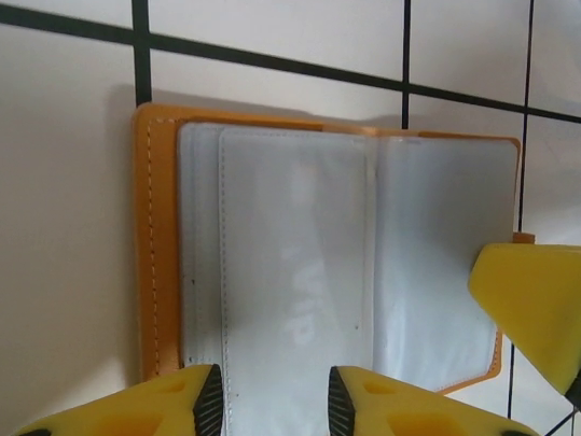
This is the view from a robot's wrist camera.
Is the point at (125, 394) farther from the camera than the pale credit card at (299, 281), or is it the other way around?
Answer:
The pale credit card at (299, 281).
whether the card holder at (153, 238) is farther from the viewer than the point at (429, 409)
Answer yes or no.
Answer:
Yes.
Estimate the camera's range to the point at (334, 106).
Answer:
Approximately 0.139 metres.
Along the viewing direction, how far away is the point at (288, 186)?
Answer:
Approximately 0.113 metres.
I need the actual distance from the pale credit card at (299, 281) to the card holder at (153, 238), not the on-screen one.
Answer:
Approximately 0.042 metres.
